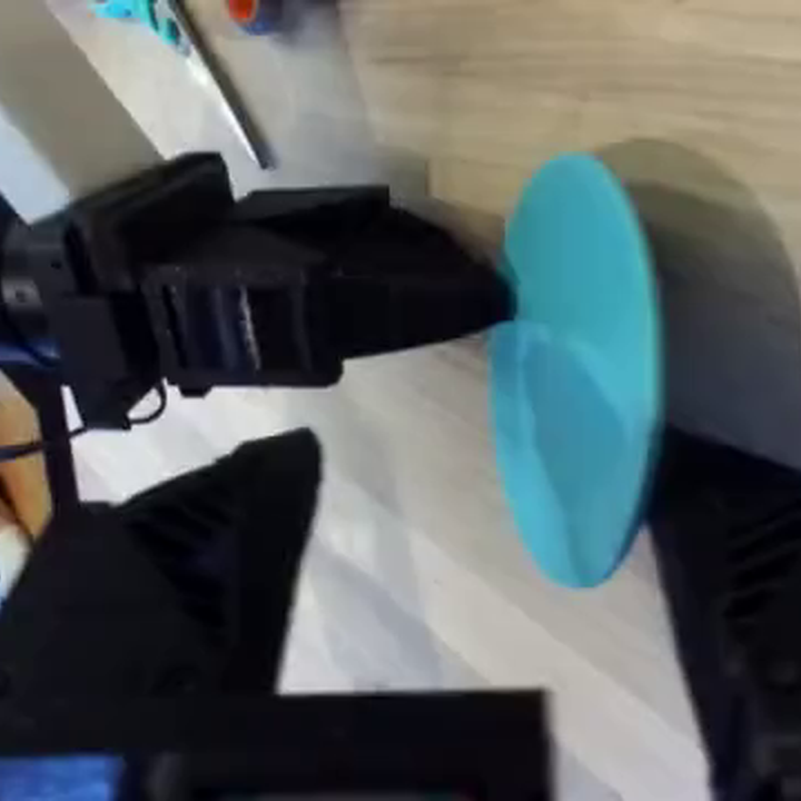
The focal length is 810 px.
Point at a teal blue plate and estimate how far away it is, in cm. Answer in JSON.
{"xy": [577, 354], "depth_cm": 20.9}
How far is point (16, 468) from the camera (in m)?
1.346
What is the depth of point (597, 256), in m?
0.192
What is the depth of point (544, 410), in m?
0.235
